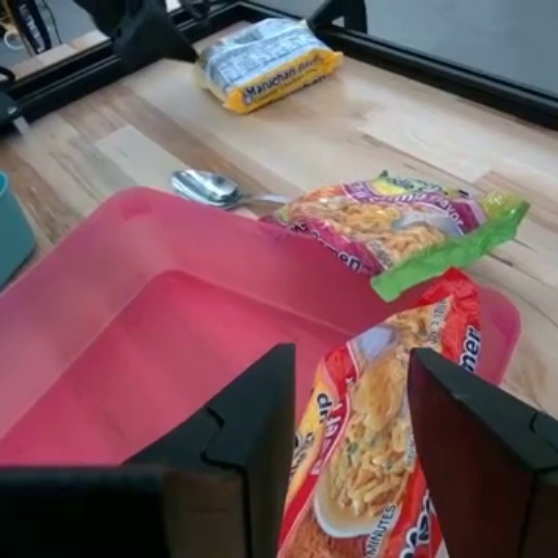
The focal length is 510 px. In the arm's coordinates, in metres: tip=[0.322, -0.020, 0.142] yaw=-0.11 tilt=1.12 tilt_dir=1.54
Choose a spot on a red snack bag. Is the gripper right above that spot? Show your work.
Red snack bag: pixel (385, 427)
Going straight down, the gripper lands at: (376, 483)
Offset right in the picture ≈ 0.005 m
Offset up in the picture ≈ 0.022 m
Picture right, in the arm's axes = (cos(yaw), sin(yaw)) = (cos(-0.11), sin(-0.11)) = (0.994, -0.110)
Picture up, in the arm's axes = (-sin(yaw), cos(yaw)) = (0.110, 0.994)
Move = offset right · picture right + offset up · picture up = 0.005 · (0.994, -0.110) + 0.022 · (0.110, 0.994) = (0.007, 0.021) m
Goal = tip + move = (0.322, -0.020) + (0.007, 0.021) = (0.329, 0.001) m
Length of the move = √(0.007² + 0.021²) = 0.022 m
Lined up (within 0.02 m)? 0.022 ≥ 0.02, so no
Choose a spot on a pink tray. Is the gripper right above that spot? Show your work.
Pink tray: pixel (106, 372)
Going straight down, the gripper lands at: (376, 483)
Offset right in the picture ≈ -0.163 m
Offset up in the picture ≈ 0.114 m
Picture right, in the arm's axes = (cos(yaw), sin(yaw)) = (cos(-0.11), sin(-0.11)) = (0.994, -0.110)
Picture up, in the arm's axes = (-sin(yaw), cos(yaw)) = (0.110, 0.994)
Move = offset right · picture right + offset up · picture up = -0.163 · (0.994, -0.110) + 0.114 · (0.110, 0.994) = (-0.149, 0.131) m
Goal = tip + move = (0.322, -0.020) + (-0.149, 0.131) = (0.173, 0.111) m
Length of the move = √((-0.149)² + 0.131²) = 0.198 m
Lined up (within 0.02 m)? 0.198 ≥ 0.02, so no
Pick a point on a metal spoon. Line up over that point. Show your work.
Metal spoon: pixel (211, 189)
Going straight down, the gripper lands at: (376, 483)
Offset right in the picture ≈ -0.108 m
Offset up in the picture ≈ 0.262 m
Picture right, in the arm's axes = (cos(yaw), sin(yaw)) = (cos(-0.11), sin(-0.11)) = (0.994, -0.110)
Picture up, in the arm's axes = (-sin(yaw), cos(yaw)) = (0.110, 0.994)
Move = offset right · picture right + offset up · picture up = -0.108 · (0.994, -0.110) + 0.262 · (0.110, 0.994) = (-0.079, 0.272) m
Goal = tip + move = (0.322, -0.020) + (-0.079, 0.272) = (0.243, 0.252) m
Length of the move = √((-0.079)² + 0.272²) = 0.283 m
Lined up before the move (within 0.02 m)? 0.283 ≥ 0.02, so no
